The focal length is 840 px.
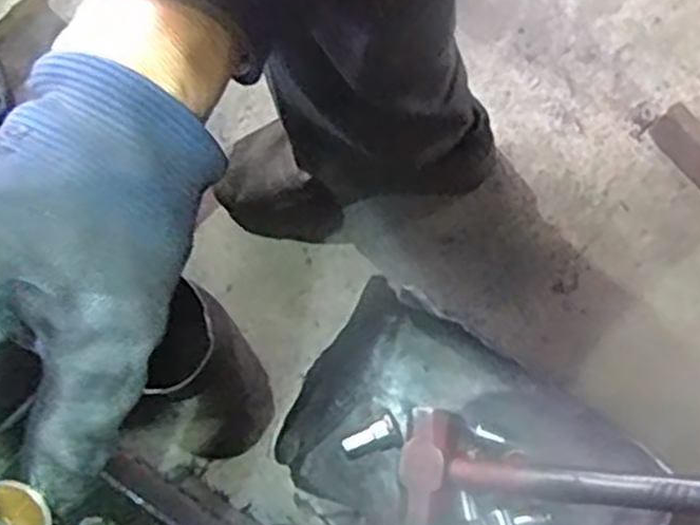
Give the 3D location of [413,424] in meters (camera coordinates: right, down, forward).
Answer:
(0.054, 0.138, 0.714)

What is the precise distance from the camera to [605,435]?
0.688 metres

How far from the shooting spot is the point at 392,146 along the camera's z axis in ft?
2.104

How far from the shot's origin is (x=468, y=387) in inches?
28.71

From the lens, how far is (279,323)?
30.29 inches

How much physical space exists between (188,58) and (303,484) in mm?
511

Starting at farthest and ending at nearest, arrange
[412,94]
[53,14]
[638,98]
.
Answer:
[53,14] → [638,98] → [412,94]

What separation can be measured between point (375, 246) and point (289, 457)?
21.1 cm

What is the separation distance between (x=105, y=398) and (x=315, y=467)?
0.486m

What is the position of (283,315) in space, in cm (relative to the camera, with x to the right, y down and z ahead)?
(-6.1, 4.9, 77.1)

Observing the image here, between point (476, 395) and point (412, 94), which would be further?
point (476, 395)

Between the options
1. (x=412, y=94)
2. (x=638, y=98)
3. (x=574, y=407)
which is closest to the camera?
(x=412, y=94)

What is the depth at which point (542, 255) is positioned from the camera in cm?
77.4

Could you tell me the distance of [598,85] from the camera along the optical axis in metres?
0.800

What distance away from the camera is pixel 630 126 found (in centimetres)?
78.8

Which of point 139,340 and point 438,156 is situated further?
point 438,156

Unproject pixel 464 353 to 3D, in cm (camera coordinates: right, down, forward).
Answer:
(10.2, 8.1, 74.3)

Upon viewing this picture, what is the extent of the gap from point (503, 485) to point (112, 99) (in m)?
0.515

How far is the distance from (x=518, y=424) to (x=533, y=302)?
4.60 inches

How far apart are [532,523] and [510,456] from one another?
5.8cm

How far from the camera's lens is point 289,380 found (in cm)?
76.2

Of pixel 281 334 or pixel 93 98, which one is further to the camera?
pixel 281 334

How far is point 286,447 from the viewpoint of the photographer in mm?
715
